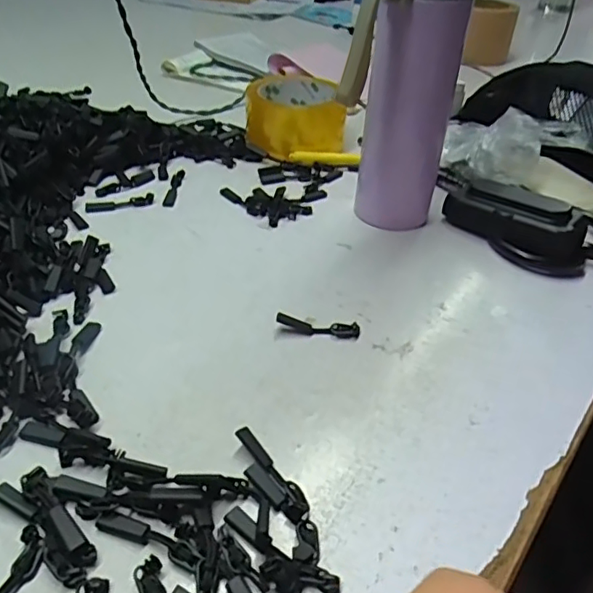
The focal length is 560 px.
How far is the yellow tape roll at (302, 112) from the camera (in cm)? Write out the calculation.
Edge pixels: (246, 113), (347, 113)
True size ≈ 10.4 cm
Size in the image = 347 − 246 = 101 px
Depth = focal length × true size / size in the image = 560 × 10.4 / 101 = 57.7 cm
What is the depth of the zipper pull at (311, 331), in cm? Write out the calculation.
Edge pixels: (276, 321), (360, 333)
True size ≈ 5.4 cm
Size in the image = √((360 − 276)² + (333 − 321)²) = 85 px
Depth = focal length × true size / size in the image = 560 × 5.4 / 85 = 35.6 cm
